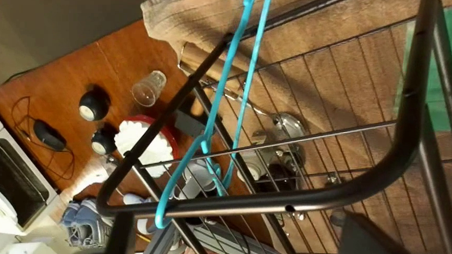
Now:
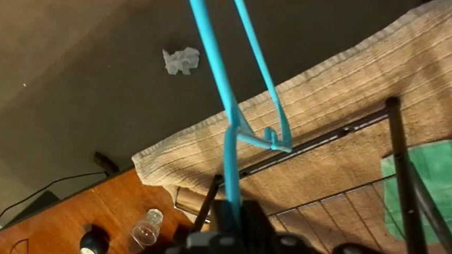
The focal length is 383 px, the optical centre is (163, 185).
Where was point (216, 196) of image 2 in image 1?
[221, 55]
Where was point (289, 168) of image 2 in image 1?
[307, 29]
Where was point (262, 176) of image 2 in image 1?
[276, 36]
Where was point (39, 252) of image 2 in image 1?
[40, 112]
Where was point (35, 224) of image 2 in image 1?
[37, 79]
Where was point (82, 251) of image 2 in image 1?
[81, 109]
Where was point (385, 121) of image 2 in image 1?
out of view
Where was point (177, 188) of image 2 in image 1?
[184, 44]
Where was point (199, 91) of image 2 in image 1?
out of view
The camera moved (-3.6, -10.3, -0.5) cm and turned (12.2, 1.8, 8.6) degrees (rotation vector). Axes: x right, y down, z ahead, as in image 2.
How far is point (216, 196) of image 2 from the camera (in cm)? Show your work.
Same point in image 1: (221, 55)
Lens distortion: small
With the camera's turn undone = (221, 55) rotated by (-12.2, -1.8, -8.6) degrees = (193, 135)
Parallax in y = 135 − 196 = -61 px
Pixels from centre = 135 − 185 = -50 px
Depth = (focal length × move down − pixels from centre × move ahead) / parallax = (383 × (-10.3) − (-50) × (-0.5)) / (-61) = (-3944.9 − 25) / (-61) = -3969.9 / (-61) = 65.1 cm
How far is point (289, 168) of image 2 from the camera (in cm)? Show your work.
Same point in image 1: (307, 29)
Lens distortion: small
With the camera's turn undone = (307, 29) rotated by (-12.2, -1.8, -8.6) degrees = (268, 102)
Parallax in y = 102 − 168 = -66 px
Pixels from centre = 102 − 185 = -83 px
Depth = (focal length × move down − pixels from centre × move ahead) / parallax = (383 × (-10.3) − (-83) × (-0.5)) / (-66) = (-3944.9 − 41.5) / (-66) = -3986.4 / (-66) = 60.4 cm
